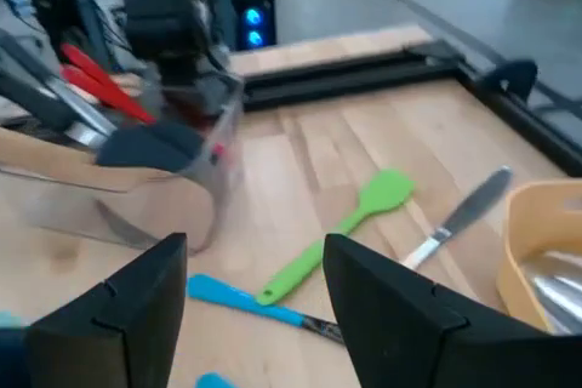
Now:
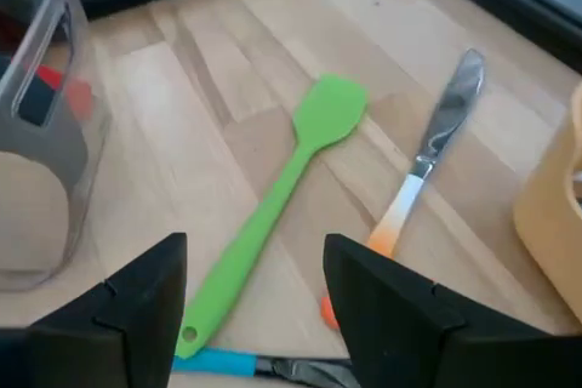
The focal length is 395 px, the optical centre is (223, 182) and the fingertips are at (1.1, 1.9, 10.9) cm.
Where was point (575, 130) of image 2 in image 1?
[506, 221]
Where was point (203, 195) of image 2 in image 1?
[291, 226]
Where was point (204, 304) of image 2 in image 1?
[281, 279]
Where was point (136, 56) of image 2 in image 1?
[263, 140]
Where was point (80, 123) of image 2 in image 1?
[228, 173]
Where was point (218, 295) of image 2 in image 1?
[289, 277]
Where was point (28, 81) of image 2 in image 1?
[213, 148]
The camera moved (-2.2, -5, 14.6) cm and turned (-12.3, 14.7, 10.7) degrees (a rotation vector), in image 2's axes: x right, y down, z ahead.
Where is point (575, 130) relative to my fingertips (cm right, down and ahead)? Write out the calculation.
In image 1: (506, 221)
Lens distortion: small
With the camera's turn undone = (506, 221) rotated by (12.3, -14.7, -10.7) degrees = (372, 98)
Disparity in x = 372 - 575 = -203 px
Pixels from centre = 372 - 223 = 149 px
Depth = (focal length * move right - pixels from centre * move ahead) / disparity = (395 * (-2.2) - 149 * 14.6) / (-203) = (-869 - 2175.4) / (-203) = -3044.4 / (-203) = 15.0 cm
Right of the camera = (x - centre x) * depth / focal length = (575 - 223) * 15.0 / 395 = 13.4 cm
Down from the camera = (y - centre y) * depth / focal length = (130 - 182) * 15.0 / 395 = -2.0 cm
From the fingertips = (right, down, depth) - fingertips = (13.4, -2.0, 15.0) - (1.1, 1.9, 10.9) = (12.3, -3.9, 4.1) cm
Between the fingers? no
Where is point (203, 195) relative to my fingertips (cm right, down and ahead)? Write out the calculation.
In image 1: (291, 226)
Lens distortion: small
With the camera's turn undone = (291, 226) rotated by (12.3, -14.7, -10.7) degrees = (188, 137)
Disparity in y = 137 - 195 = -58 px
Pixels from centre = 137 - 182 = -45 px
Depth = (focal length * move down - pixels from centre * move ahead) / disparity = (395 * (-5) - (-45) * 14.6) / (-58) = (-1975 - (-657)) / (-58) = -1318 / (-58) = 22.7 cm
Right of the camera = (x - centre x) * depth / focal length = (203 - 223) * 22.7 / 395 = -1.1 cm
Down from the camera = (y - centre y) * depth / focal length = (195 - 182) * 22.7 / 395 = 0.7 cm
From the fingertips = (right, down, depth) - fingertips = (-1.1, 0.7, 22.7) - (1.1, 1.9, 10.9) = (-2.2, -1.2, 11.8) cm
Between the fingers? no
